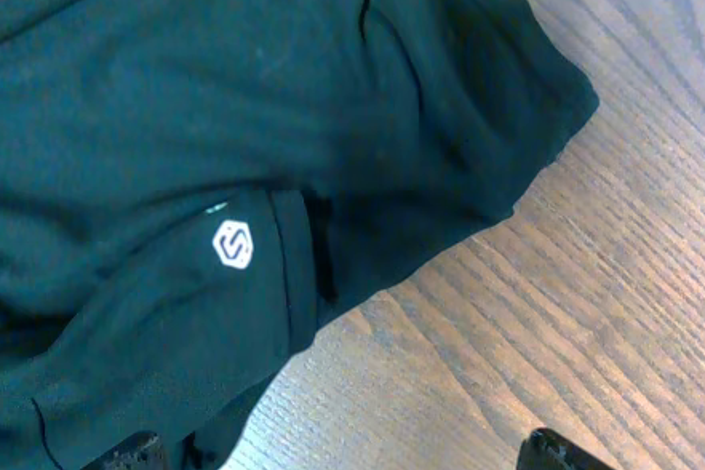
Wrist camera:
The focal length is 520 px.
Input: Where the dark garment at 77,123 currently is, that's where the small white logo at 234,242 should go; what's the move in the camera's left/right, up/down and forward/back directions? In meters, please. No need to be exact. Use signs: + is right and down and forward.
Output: (-0.07, -0.05, 0.02)
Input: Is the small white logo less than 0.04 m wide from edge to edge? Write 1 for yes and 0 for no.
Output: 1
